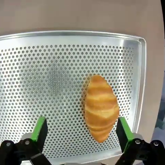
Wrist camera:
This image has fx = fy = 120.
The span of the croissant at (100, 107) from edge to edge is 6.6 cm.
